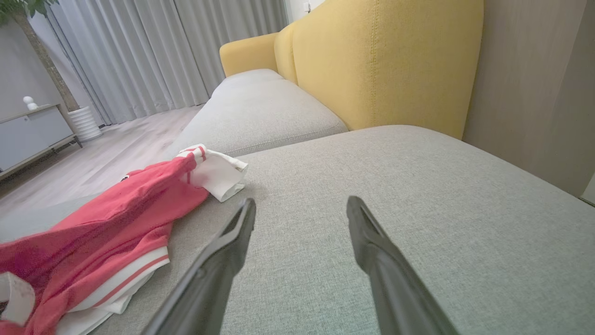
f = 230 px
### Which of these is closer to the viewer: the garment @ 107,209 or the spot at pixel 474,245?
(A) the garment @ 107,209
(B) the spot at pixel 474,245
(B)

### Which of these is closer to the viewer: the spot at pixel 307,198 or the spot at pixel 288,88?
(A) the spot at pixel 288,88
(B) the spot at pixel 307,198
(B)

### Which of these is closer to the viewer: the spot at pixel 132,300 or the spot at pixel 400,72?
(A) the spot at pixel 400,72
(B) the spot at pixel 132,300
(B)

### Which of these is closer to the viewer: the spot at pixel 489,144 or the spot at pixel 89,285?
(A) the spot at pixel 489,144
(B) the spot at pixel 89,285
(B)

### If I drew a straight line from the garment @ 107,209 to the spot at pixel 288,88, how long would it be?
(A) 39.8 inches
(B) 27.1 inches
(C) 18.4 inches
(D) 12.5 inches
(A)

